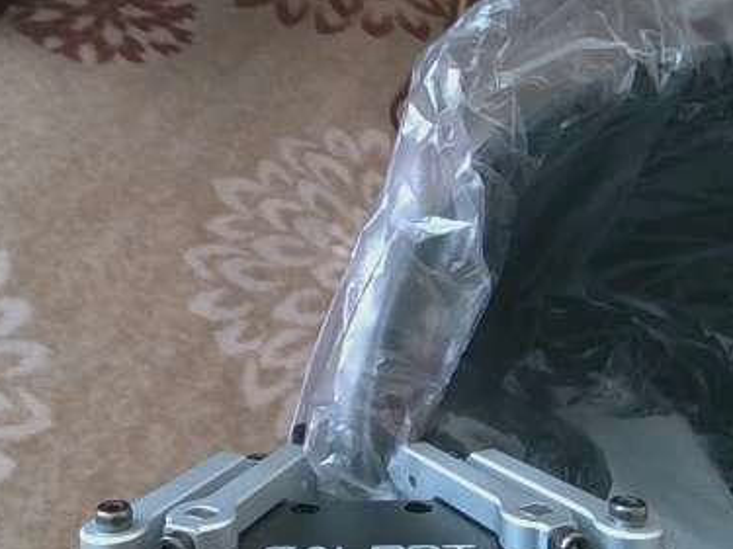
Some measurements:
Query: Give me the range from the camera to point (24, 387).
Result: 577 mm
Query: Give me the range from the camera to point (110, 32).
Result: 845 mm
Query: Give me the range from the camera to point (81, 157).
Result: 727 mm
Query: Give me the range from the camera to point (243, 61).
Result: 878 mm
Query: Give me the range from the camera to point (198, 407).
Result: 609 mm
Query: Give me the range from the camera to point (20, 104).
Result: 745 mm
